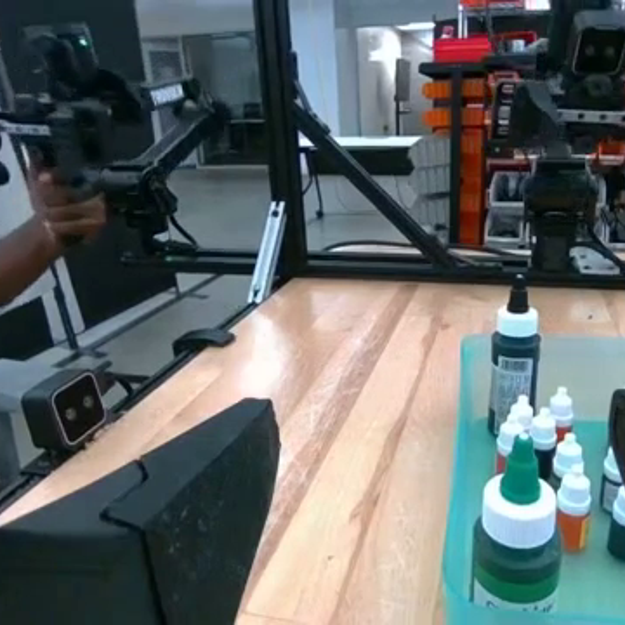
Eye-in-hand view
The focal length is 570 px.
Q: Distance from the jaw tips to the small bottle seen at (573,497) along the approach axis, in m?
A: Roughly 0.148m
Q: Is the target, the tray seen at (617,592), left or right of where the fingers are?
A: Right
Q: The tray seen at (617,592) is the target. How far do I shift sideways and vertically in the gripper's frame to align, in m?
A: 0.103m right / 0.174m down
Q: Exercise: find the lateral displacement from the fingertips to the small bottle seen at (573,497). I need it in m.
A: 0.086m right
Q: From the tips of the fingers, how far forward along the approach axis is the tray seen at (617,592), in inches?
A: Roughly 4.7in
